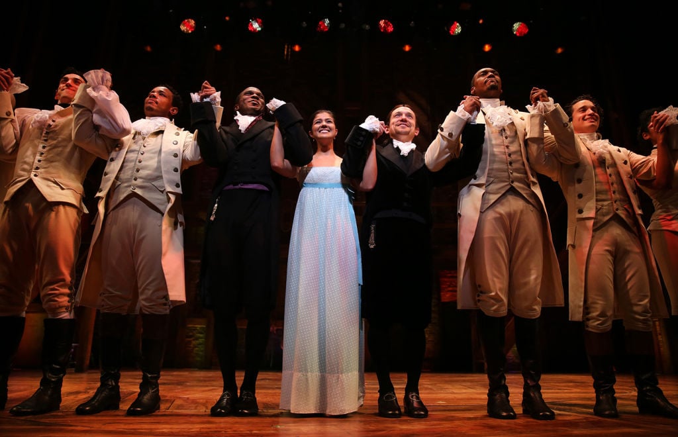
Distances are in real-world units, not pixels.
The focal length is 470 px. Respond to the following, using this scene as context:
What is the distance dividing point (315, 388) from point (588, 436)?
4.19 ft

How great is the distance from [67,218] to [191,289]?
409cm

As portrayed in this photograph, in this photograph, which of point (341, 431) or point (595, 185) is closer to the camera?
point (341, 431)

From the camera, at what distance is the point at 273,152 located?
270 centimetres

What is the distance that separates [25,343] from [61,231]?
4.24m

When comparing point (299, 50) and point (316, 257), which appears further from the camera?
point (299, 50)

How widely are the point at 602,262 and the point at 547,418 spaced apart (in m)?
0.97

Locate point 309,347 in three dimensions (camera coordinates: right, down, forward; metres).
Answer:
(-0.16, 0.70, 2.54)

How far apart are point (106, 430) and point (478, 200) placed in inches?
84.1

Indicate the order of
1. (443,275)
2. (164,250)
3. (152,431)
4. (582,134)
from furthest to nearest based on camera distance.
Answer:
(443,275) → (582,134) → (164,250) → (152,431)

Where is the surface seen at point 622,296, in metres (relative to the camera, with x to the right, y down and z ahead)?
(1.66, 0.46, 2.76)

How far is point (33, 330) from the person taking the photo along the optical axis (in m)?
5.91

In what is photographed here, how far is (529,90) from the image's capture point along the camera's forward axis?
271 inches

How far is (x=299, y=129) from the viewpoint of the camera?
2668mm

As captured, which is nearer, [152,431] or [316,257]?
[152,431]

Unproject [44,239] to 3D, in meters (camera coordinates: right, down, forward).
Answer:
(-1.62, 0.11, 2.59)

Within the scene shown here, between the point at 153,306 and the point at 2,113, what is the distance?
4.92 feet

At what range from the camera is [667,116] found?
2928mm

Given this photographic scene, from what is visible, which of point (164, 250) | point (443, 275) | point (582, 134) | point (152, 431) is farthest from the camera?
point (443, 275)

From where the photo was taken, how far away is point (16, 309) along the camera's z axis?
8.63 ft

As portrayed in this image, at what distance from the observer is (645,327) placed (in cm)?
271

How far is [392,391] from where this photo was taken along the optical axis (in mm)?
2527

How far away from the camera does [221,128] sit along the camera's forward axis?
2.83 meters
